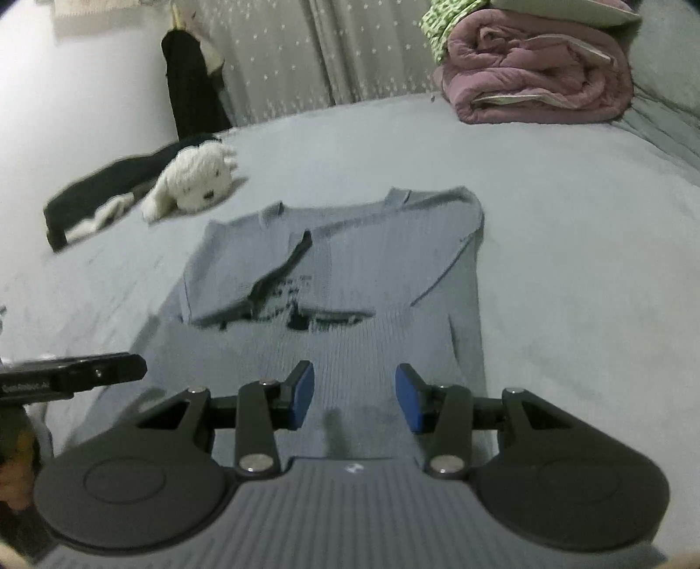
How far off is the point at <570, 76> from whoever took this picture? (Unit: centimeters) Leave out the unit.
51.1
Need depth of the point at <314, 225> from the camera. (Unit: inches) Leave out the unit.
15.0
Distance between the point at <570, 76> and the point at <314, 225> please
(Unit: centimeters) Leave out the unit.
71.9
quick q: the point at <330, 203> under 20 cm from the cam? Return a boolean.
False
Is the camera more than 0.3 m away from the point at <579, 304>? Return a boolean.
False
